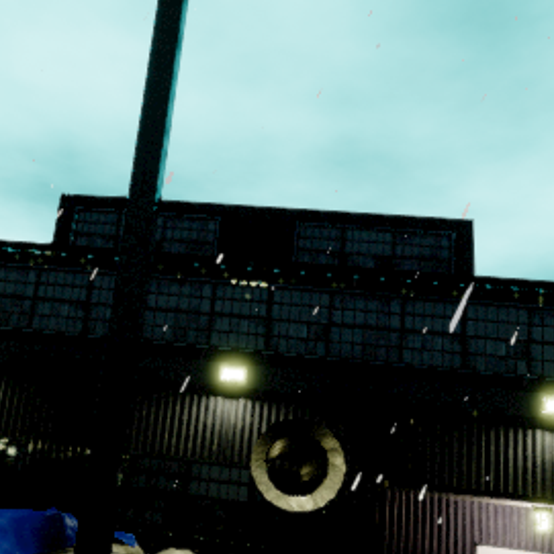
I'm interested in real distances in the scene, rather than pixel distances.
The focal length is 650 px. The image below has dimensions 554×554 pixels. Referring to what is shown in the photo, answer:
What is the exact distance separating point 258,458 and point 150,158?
4481 millimetres

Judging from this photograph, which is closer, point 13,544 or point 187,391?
point 13,544

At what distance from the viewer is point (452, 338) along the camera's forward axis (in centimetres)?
1371

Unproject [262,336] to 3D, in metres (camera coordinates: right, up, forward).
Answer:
(-0.37, -1.28, 13.59)

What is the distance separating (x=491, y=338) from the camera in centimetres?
1373

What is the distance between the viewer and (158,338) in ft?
44.3

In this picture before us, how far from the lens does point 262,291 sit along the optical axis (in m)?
13.9

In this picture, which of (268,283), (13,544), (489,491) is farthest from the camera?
(268,283)

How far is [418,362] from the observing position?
1351 cm

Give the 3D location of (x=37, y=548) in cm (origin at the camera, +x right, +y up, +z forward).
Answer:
(-312, -355, 787)

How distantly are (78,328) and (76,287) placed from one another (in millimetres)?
929

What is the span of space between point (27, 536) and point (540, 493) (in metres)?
9.38

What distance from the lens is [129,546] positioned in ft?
36.7

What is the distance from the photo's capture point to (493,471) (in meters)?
12.7

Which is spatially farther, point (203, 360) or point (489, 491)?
point (203, 360)

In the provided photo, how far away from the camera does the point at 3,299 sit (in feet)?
44.8

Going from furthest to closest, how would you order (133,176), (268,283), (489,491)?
(268,283), (489,491), (133,176)

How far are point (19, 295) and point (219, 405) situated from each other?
16.6 ft

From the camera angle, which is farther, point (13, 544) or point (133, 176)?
point (13, 544)

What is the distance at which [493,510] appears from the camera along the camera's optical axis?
47.2 feet

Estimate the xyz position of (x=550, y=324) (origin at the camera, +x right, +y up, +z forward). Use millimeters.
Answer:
(5302, -1025, 13877)

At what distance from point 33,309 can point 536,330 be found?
10.4 metres

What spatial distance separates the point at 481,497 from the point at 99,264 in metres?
8.87
